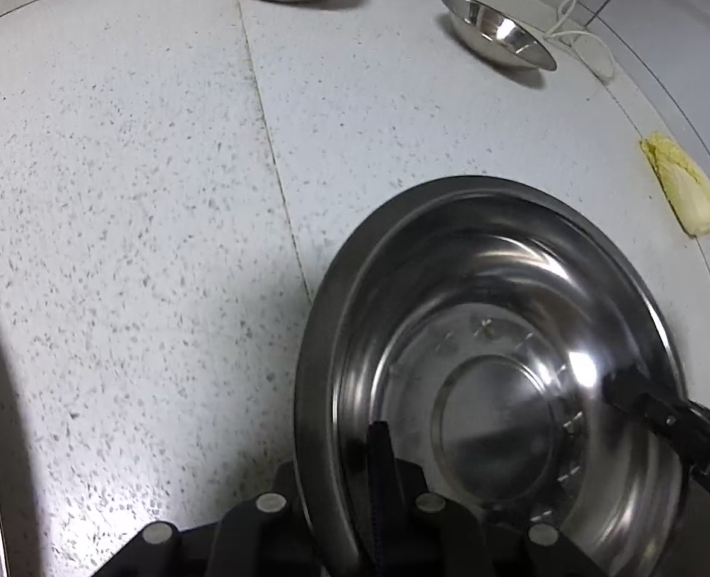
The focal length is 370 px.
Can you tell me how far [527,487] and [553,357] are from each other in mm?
63

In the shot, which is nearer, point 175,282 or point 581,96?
point 175,282

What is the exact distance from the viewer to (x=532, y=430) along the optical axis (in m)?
0.144

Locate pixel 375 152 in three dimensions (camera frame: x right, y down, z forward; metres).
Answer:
(0.011, -0.070, 0.181)

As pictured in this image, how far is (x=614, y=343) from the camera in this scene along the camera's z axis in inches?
5.92

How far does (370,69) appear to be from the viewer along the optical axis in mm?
212

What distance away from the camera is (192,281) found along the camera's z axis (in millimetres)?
128

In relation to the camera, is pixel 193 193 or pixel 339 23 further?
pixel 339 23

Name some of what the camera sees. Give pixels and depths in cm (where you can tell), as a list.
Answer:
- speckled counter (115, 181): 13.2 cm
- large steel bowl (489, 374): 14.9 cm
- white cable (564, 16)
- napa cabbage (683, 181)

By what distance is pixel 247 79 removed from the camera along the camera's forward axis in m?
0.177

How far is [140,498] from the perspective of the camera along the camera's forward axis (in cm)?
9.3

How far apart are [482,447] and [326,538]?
8.8 cm

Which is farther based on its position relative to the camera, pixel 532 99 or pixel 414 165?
pixel 532 99

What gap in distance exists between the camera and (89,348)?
107 millimetres

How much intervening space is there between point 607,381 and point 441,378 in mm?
92

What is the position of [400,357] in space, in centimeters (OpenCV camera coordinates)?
(1.7, 2.6, 13.6)

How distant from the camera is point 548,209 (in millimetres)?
140

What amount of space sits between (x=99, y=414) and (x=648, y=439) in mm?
236
